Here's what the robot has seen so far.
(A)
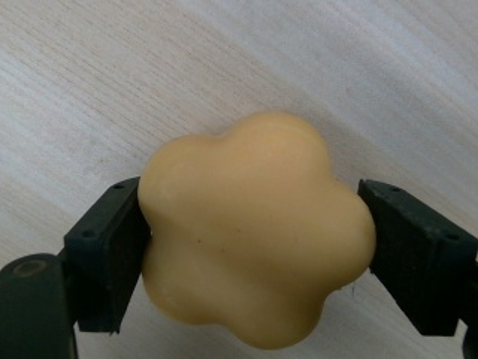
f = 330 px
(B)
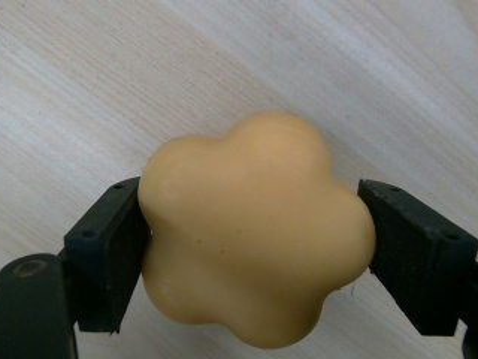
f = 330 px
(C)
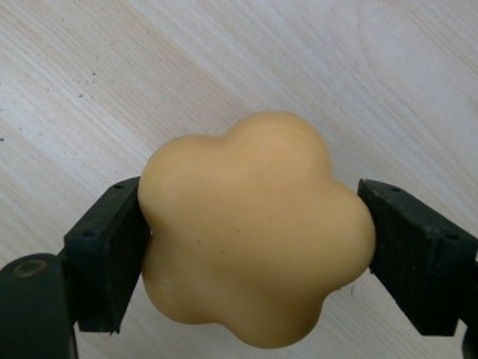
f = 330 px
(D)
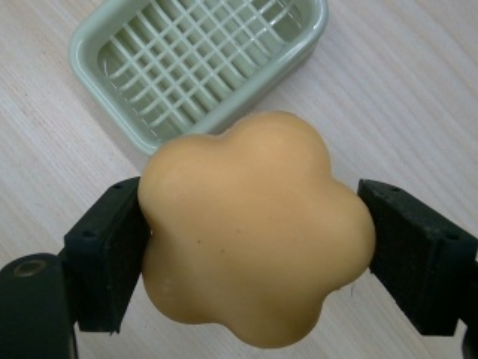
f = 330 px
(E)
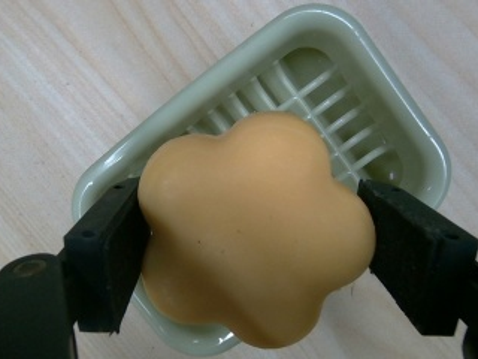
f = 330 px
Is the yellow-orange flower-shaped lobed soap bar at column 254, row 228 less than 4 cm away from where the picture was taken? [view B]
no

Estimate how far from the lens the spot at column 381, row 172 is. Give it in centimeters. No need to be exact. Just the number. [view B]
14

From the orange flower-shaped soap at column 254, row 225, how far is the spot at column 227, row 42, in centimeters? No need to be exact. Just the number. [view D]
14

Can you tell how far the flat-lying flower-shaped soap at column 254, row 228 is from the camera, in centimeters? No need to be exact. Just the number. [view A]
7

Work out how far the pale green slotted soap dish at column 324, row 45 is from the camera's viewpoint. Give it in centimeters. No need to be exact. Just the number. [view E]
12

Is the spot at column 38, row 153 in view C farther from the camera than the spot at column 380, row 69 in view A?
yes

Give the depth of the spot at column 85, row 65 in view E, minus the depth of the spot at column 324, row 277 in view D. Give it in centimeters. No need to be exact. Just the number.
6

